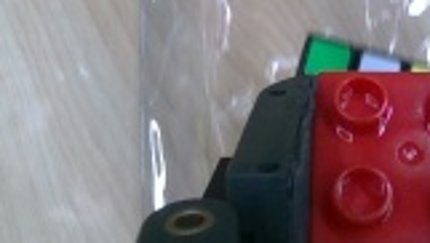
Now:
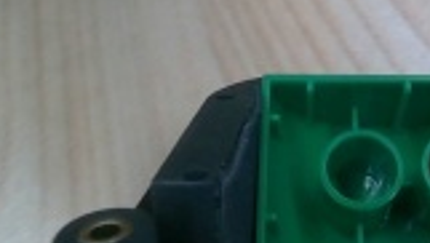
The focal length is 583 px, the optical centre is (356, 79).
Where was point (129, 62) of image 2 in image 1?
out of view
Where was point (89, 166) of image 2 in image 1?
out of view
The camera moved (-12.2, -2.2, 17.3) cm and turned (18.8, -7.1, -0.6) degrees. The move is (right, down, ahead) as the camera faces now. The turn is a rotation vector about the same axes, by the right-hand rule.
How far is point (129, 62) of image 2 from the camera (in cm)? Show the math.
Same point in image 1: out of view, so can't triangulate
Depth by eye ~ 12.3 cm
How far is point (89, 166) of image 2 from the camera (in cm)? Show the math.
Same point in image 1: out of view, so can't triangulate
Depth by eye ~ 11.1 cm
